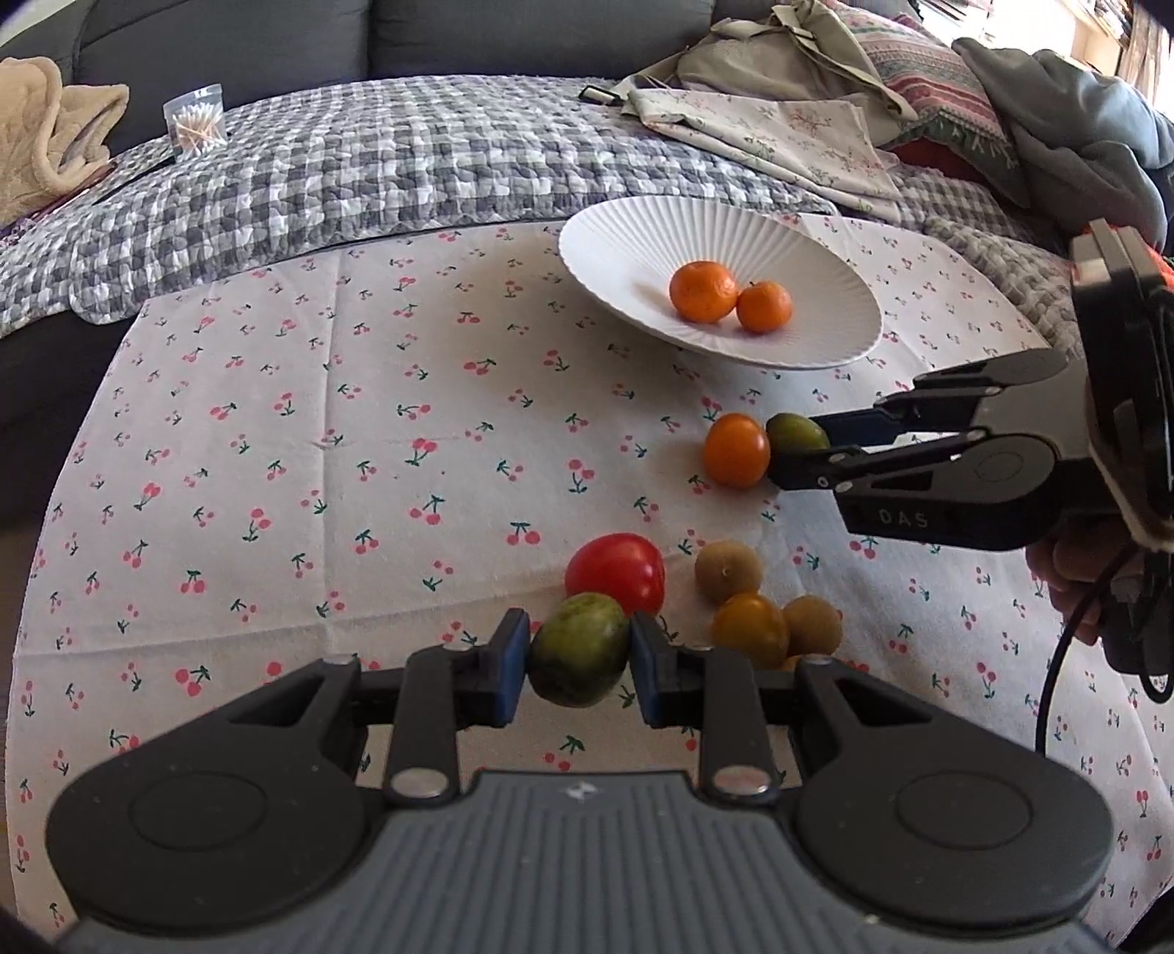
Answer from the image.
- If the only one of the orange tomato located at [735, 455] and the dark green fruit located at [577, 660] left unmoved is the one nearest the lens, is the orange tomato located at [735, 455] left unmoved?
- no
- If one sentence says the cherry-print cloth located at [373, 448] is not left of centre and another says the cherry-print cloth located at [373, 448] is not right of centre, which sentence is correct, the second or the first?
- the second
